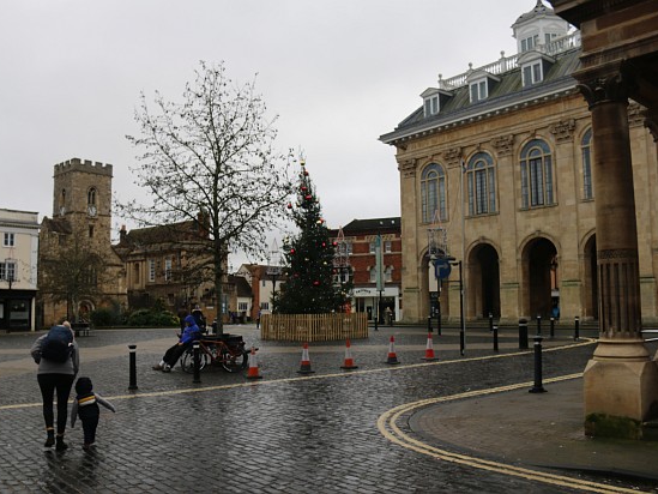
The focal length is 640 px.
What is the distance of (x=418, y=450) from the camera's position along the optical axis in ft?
25.2

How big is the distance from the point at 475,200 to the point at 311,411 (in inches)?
1395

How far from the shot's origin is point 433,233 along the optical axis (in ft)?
139

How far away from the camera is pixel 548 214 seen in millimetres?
39956

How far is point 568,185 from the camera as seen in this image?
3884 centimetres

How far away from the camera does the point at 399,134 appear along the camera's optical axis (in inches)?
1890

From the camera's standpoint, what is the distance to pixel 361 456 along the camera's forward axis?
745 cm

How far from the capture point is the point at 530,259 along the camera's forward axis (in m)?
42.9

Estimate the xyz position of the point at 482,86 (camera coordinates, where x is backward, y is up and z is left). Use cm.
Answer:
(-4490, 1122, -1075)

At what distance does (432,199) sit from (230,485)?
41.3 meters

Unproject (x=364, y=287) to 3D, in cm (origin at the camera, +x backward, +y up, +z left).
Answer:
(-7105, -446, -399)

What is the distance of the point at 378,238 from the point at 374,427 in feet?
140

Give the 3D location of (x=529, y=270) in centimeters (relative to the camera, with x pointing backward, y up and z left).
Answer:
(-4189, -153, -1308)

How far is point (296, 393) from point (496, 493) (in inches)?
277

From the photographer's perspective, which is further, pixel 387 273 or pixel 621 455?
pixel 387 273

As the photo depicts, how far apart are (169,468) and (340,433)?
2640 mm

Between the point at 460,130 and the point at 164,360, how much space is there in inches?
1285

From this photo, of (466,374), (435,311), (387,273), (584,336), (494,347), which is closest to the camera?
(466,374)

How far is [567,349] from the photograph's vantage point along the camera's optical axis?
2176 cm

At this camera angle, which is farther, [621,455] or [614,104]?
[614,104]

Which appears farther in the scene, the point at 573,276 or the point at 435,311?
the point at 435,311

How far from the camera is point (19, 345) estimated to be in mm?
30209

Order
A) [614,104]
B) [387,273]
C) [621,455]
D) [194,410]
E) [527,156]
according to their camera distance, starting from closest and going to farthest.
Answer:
[621,455] → [614,104] → [194,410] → [527,156] → [387,273]
